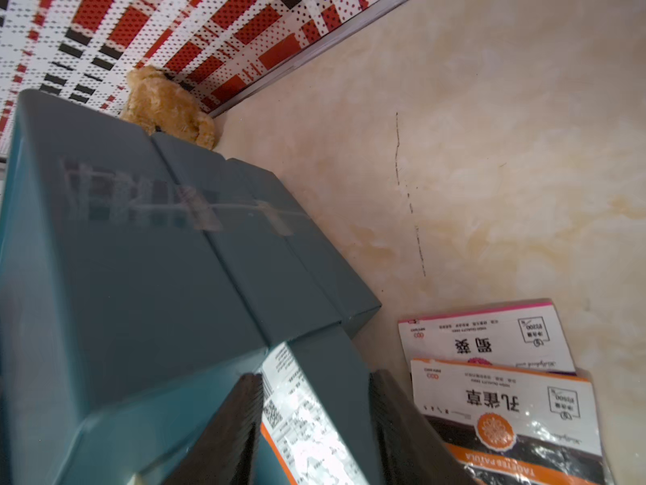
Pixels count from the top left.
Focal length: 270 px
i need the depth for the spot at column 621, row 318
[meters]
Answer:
0.179 m or so.
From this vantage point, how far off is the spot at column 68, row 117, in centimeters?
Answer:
The depth is 17.5 cm.
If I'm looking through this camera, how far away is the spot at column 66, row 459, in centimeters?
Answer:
10.0 cm.
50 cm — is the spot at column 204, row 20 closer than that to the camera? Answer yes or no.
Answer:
Yes.
